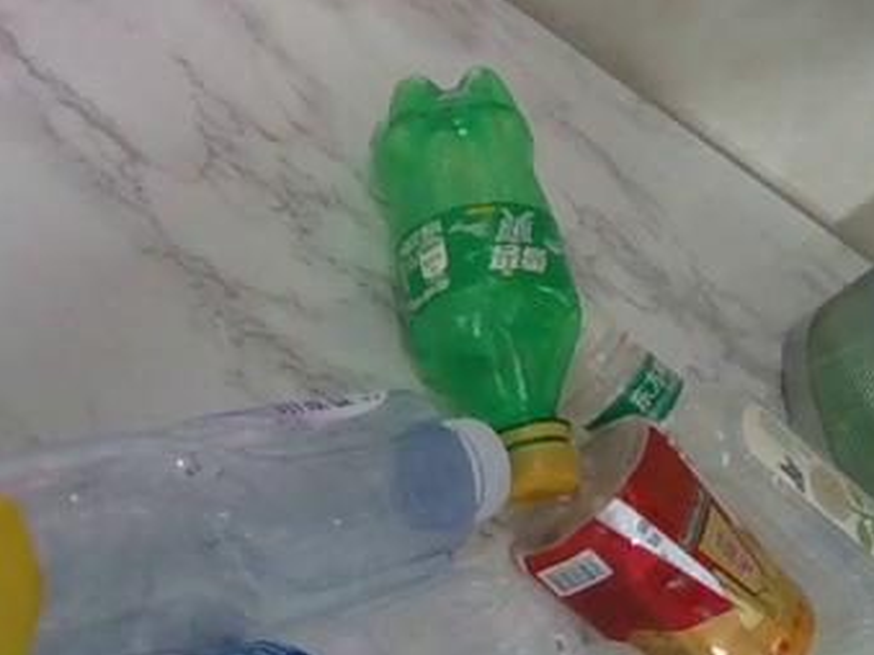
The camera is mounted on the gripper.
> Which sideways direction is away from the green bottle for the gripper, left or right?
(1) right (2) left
1
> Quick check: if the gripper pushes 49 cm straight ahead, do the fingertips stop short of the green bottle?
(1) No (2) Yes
1
